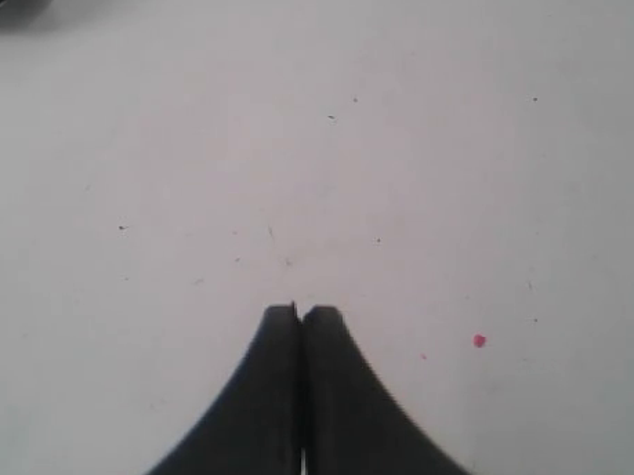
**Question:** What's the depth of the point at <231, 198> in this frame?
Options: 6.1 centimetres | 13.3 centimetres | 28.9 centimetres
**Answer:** 28.9 centimetres

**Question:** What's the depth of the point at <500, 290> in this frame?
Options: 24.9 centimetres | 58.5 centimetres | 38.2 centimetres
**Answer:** 24.9 centimetres

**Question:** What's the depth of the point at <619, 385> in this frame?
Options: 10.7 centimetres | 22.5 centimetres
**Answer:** 22.5 centimetres

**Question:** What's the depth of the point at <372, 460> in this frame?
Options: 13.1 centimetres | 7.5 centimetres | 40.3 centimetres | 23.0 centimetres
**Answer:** 7.5 centimetres

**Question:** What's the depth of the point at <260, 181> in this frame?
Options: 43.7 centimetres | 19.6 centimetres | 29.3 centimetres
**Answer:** 29.3 centimetres

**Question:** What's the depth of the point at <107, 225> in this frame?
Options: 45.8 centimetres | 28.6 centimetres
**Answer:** 28.6 centimetres

